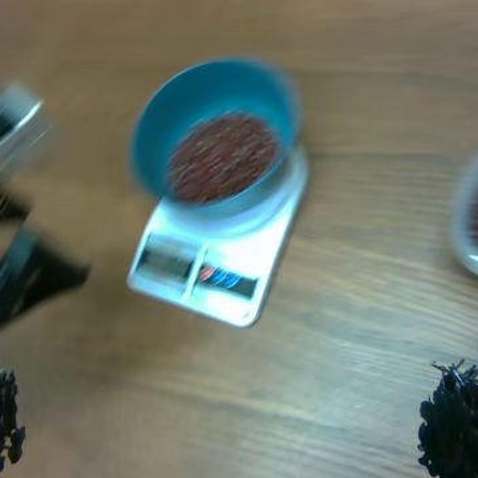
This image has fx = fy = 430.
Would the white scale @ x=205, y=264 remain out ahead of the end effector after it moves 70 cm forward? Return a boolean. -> false
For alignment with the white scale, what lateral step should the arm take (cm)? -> 2.4 cm left.
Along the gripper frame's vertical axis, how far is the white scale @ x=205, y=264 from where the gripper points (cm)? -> 14.3 cm down.
